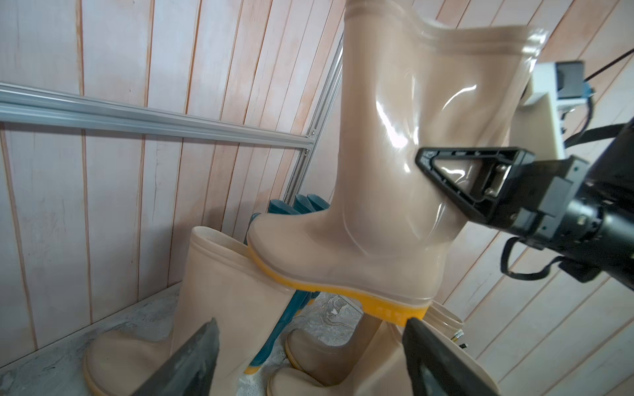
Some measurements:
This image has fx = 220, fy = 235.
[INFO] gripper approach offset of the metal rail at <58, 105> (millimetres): 199
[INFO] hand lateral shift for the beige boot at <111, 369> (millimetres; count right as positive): -295
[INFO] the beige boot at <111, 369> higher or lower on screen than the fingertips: lower
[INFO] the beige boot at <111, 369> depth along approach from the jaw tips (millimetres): 124
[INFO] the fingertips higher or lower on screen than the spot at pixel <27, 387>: higher
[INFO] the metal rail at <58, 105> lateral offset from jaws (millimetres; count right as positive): -277
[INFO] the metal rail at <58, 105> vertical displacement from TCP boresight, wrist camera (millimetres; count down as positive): -68
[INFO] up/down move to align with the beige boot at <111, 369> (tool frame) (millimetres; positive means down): 263
